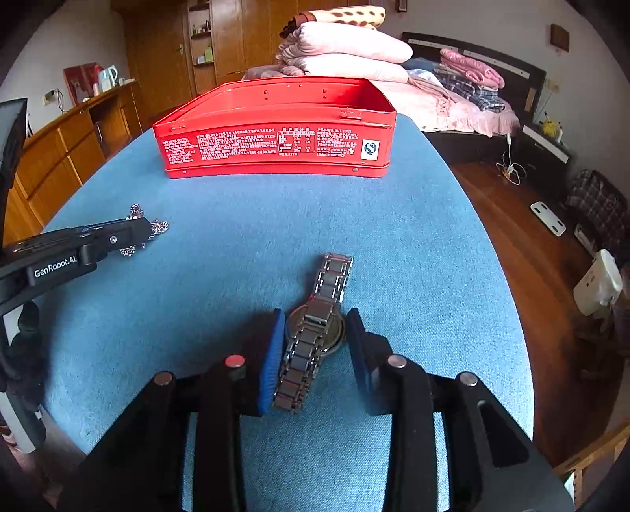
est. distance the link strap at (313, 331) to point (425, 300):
7.3 centimeters
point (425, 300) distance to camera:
13.7 centimeters
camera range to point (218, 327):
12.5 centimeters
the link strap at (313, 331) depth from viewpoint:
11.5 centimeters
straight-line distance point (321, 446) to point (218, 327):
8.4 centimeters
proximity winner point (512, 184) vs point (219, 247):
point (219, 247)
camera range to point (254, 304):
13.4 centimeters
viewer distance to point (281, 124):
18.6 centimeters
